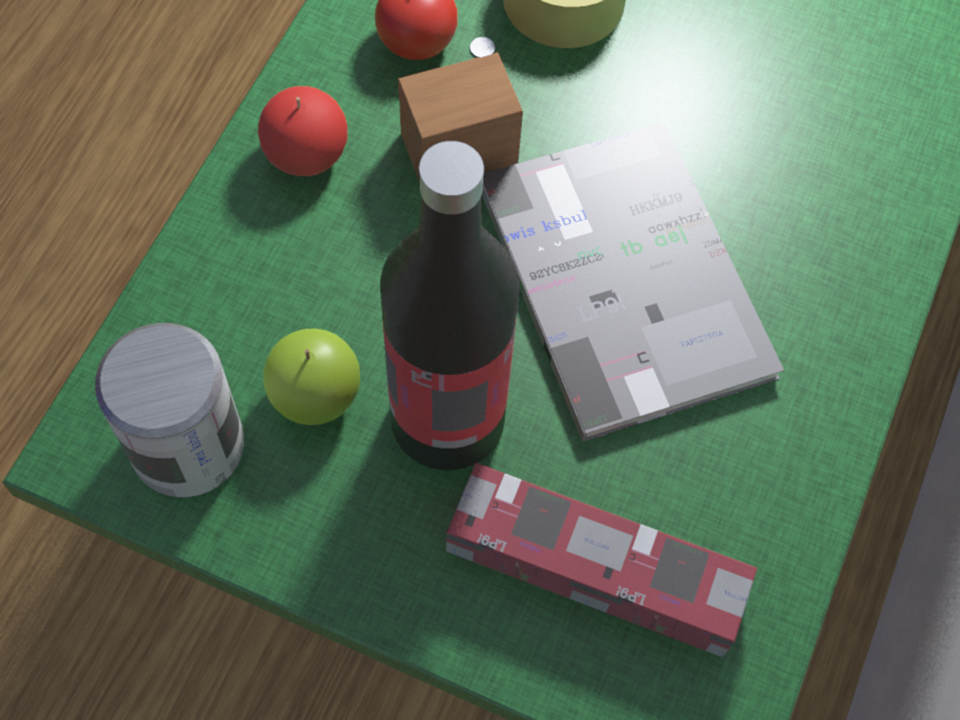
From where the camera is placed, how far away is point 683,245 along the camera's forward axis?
0.970m

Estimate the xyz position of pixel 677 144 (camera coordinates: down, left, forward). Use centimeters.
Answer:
(-15.8, -14.5, 102.3)

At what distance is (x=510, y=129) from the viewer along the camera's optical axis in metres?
0.968

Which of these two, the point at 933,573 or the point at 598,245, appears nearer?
the point at 598,245

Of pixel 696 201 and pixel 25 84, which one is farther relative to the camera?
pixel 25 84

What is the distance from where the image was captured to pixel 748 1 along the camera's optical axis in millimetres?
1081

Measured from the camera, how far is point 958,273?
66.28 inches

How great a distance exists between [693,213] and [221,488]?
1.236ft

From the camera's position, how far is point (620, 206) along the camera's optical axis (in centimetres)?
98.2

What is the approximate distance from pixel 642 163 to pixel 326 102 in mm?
228

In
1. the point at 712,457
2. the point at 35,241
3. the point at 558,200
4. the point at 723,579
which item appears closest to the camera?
the point at 723,579

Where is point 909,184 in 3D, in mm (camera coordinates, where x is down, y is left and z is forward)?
(-128, -312, 1014)

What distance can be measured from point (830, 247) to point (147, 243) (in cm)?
94.2

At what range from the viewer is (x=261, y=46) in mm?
1799

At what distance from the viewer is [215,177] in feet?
3.283

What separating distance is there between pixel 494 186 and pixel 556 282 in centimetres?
8.7

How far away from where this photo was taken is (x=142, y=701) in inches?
56.74
